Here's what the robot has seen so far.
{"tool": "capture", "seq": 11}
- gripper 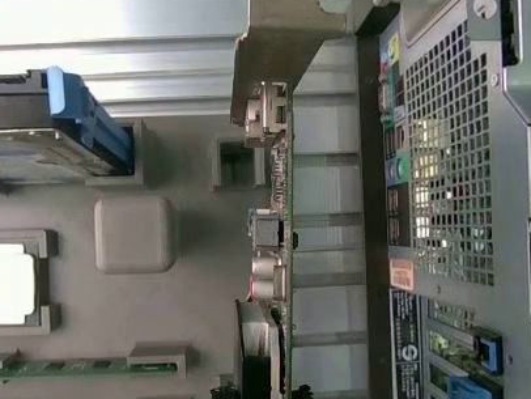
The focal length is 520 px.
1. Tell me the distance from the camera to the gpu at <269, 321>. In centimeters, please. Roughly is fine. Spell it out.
fourteen centimetres
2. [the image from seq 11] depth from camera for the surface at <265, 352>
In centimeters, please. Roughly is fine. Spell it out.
fourteen centimetres
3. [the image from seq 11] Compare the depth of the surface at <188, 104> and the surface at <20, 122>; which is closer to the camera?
the surface at <20, 122>
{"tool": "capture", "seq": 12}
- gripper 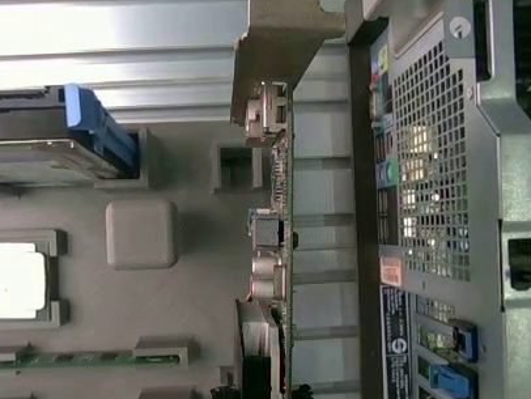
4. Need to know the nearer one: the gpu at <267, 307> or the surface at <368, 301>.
the gpu at <267, 307>
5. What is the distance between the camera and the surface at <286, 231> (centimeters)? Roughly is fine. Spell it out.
fifteen centimetres
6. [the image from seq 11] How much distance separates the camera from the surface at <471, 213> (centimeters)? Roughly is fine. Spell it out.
twenty-two centimetres
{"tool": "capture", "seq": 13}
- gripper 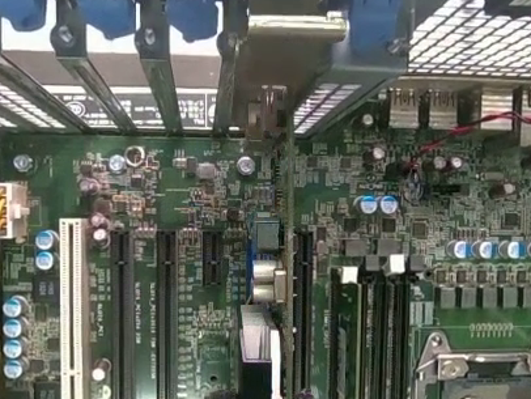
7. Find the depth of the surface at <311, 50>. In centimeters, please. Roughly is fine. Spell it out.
thirteen centimetres
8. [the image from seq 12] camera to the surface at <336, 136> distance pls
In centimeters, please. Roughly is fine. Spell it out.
thirty-seven centimetres
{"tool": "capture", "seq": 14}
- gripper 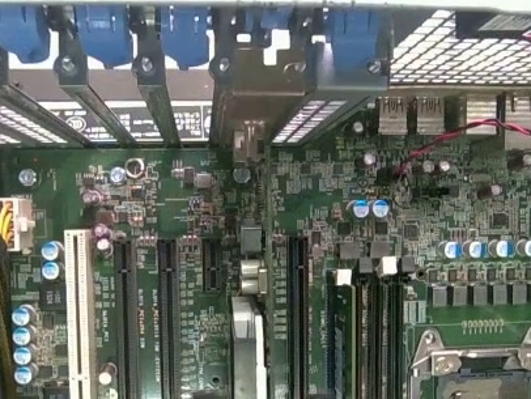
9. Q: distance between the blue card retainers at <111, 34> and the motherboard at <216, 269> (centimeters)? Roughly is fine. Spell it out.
fourteen centimetres
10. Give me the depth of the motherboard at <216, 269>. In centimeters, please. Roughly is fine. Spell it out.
twenty-four centimetres
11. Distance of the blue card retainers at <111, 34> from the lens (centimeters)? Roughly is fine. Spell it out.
twelve centimetres
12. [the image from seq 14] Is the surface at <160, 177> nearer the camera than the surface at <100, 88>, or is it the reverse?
the surface at <100, 88>
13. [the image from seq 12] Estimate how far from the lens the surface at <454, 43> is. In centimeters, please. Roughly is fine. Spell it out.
twenty-two centimetres
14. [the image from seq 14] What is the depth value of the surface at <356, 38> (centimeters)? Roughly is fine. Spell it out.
thirteen centimetres
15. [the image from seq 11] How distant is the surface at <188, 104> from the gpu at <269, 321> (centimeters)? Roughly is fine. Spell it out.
twenty-three centimetres
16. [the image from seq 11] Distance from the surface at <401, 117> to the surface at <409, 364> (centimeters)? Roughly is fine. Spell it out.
fifteen centimetres
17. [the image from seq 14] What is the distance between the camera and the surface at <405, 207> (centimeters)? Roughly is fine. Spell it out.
twenty-six centimetres
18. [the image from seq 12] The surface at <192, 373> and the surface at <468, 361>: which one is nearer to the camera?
the surface at <468, 361>
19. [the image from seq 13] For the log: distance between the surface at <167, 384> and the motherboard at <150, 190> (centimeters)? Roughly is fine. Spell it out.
nine centimetres
